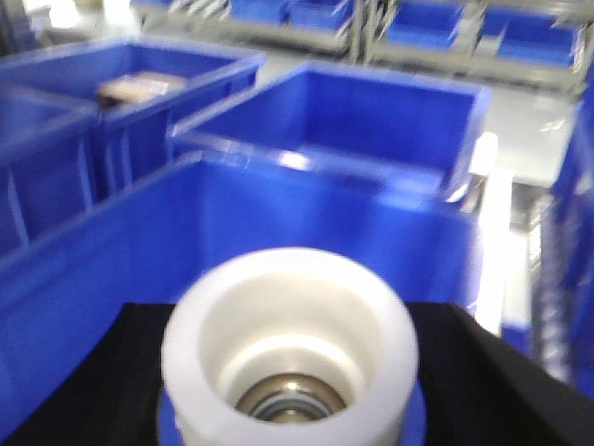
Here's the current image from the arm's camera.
### Does pixel (416, 89) sit beyond the 2m mark from the camera? Answer in JSON.
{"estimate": false}

### Is pixel (271, 351) farther from the camera than pixel (228, 415)? Answer in JSON.
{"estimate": true}

### For this image, is the camera closer to pixel (243, 314) or not, when compared with pixel (167, 239)? Answer in JSON.
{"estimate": true}

### Depth to pixel (191, 335), please. Report lengths in m. Answer in JSON.
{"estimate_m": 0.096}

### How far from the camera would you say pixel (47, 126) is in m? Answer in JSON.
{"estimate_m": 0.545}

### Roughly how far is pixel (243, 314) from pixel (167, 239) in the actual scene in m? Answer in JSON.
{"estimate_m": 0.420}

